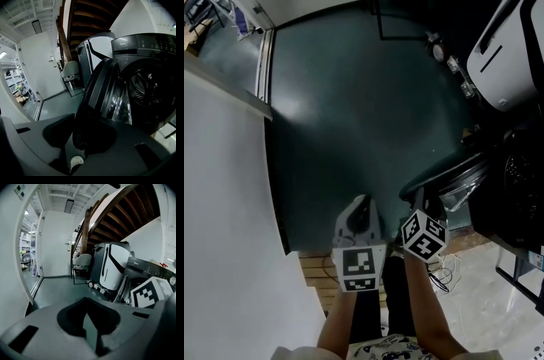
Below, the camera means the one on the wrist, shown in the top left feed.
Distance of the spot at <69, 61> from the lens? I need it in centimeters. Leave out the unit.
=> 137.8
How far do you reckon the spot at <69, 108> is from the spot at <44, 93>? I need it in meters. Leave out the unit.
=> 1.040
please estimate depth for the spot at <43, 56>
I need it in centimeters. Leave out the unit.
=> 97.1
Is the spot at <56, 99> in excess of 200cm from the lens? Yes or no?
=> No
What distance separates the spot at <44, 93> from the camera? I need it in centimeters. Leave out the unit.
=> 125.4
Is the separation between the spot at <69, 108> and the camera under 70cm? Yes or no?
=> No
